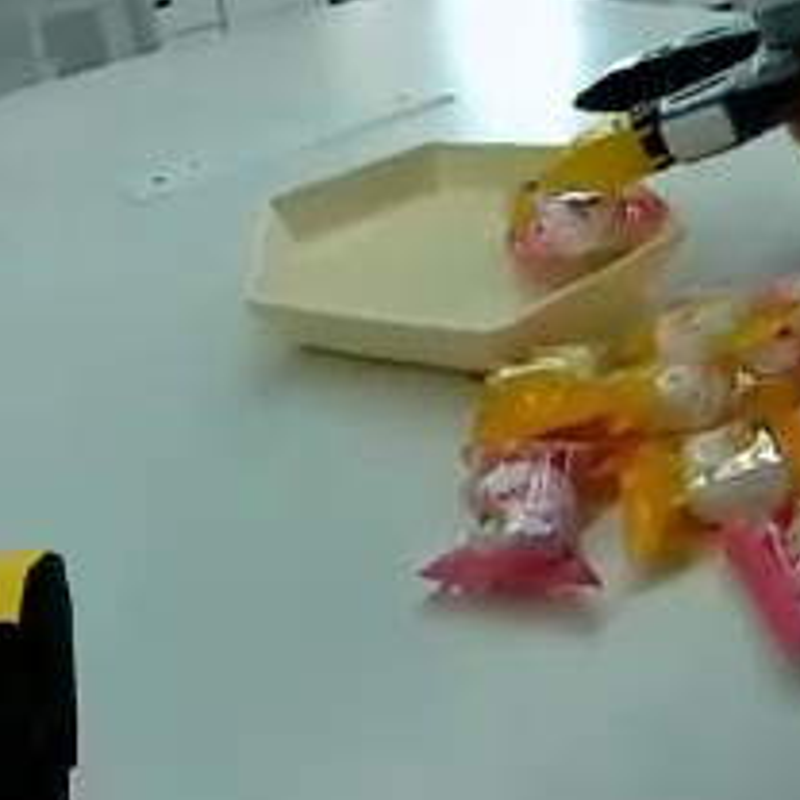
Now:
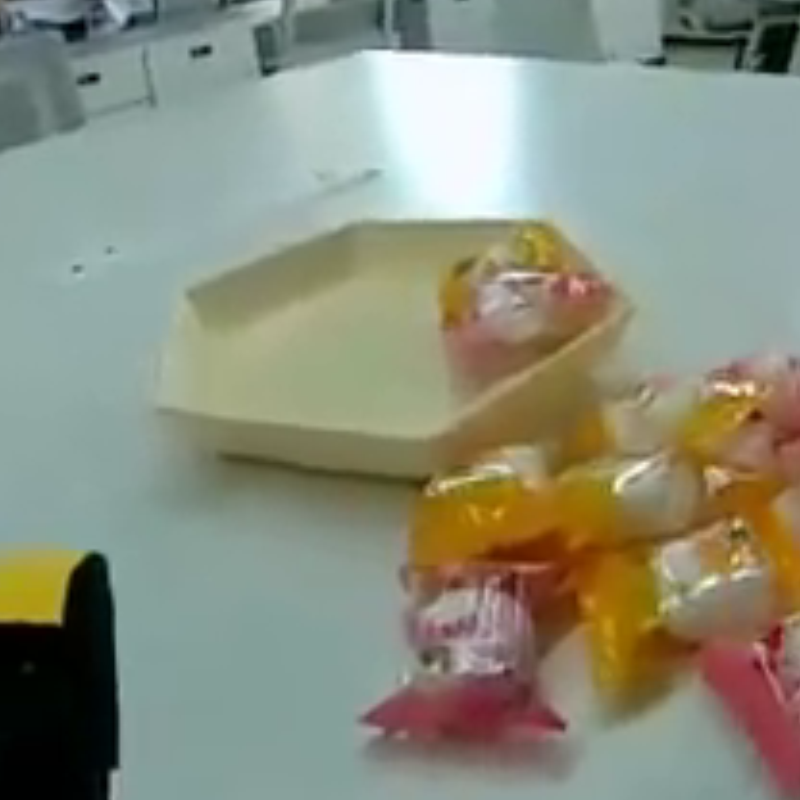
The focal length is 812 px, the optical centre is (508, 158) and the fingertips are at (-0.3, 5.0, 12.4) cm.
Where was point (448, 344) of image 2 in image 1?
[513, 253]
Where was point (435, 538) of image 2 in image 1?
[495, 421]
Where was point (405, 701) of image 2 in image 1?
[460, 559]
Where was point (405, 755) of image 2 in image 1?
[458, 606]
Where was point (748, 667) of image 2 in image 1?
[760, 543]
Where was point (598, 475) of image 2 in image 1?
[642, 374]
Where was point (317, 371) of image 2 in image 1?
[394, 273]
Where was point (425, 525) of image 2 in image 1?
[486, 409]
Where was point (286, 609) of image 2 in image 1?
[357, 480]
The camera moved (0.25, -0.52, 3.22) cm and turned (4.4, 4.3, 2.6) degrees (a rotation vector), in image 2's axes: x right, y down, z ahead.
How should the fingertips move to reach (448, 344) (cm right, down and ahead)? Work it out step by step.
In image 1: (513, 253)
Lens distortion: too large to triangulate
Depth ≈ 36.2 cm
Right of the camera = (x − centre x) × depth / focal length = (448 − 508) × 36.2 / 812 = -2.7 cm
Down from the camera = (y − centre y) × depth / focal length = (344 − 158) × 36.2 / 812 = 8.3 cm
From the fingertips = (right, down, depth) − fingertips = (-2.7, 8.3, 36.2) − (-0.3, 5.0, 12.4) = (-2.4, 3.3, 23.8) cm
Would the fingertips close on that exact spot? no
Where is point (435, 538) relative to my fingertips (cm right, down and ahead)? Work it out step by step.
In image 1: (495, 421)
Lens distortion: too large to triangulate
Depth ≈ 22.3 cm
Right of the camera ≈ -2.2 cm
Down from the camera ≈ 11.3 cm
From the fingertips = (right, down, depth) − fingertips = (-2.2, 11.3, 22.3) − (-0.3, 5.0, 12.4) = (-1.9, 6.3, 9.9) cm
Would the fingertips close on that exact spot? no
